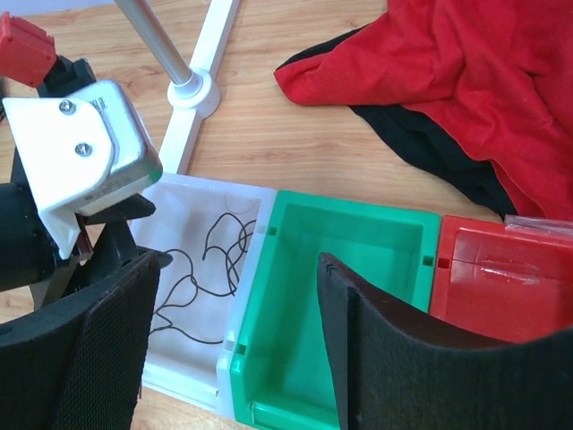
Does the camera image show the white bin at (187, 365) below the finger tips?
yes
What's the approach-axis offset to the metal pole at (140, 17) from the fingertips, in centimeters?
27.0 centimeters
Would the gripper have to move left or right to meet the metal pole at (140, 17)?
left
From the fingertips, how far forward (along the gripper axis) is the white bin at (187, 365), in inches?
1.5 inches
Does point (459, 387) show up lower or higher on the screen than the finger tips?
lower
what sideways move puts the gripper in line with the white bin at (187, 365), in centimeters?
left: 5.5 centimeters
